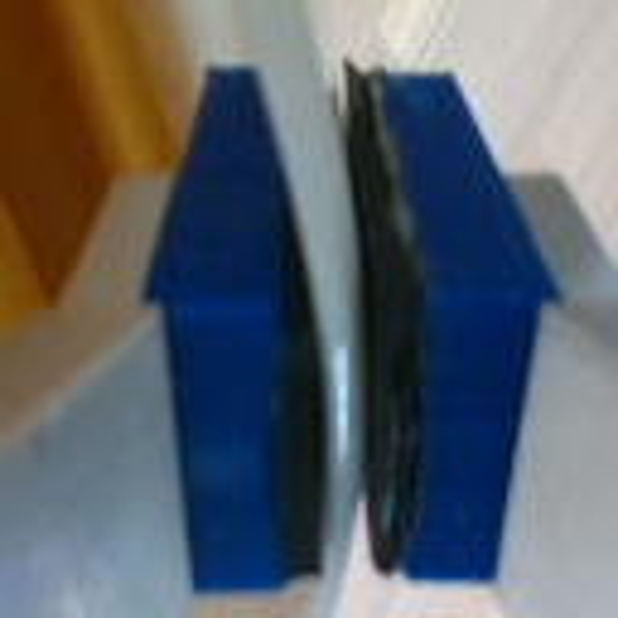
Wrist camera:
the surface at (383, 41) depth value (inches): 12.6
the surface at (591, 127) depth estimate (inches): 13.3
depth to the surface at (519, 142) (inches): 13.4
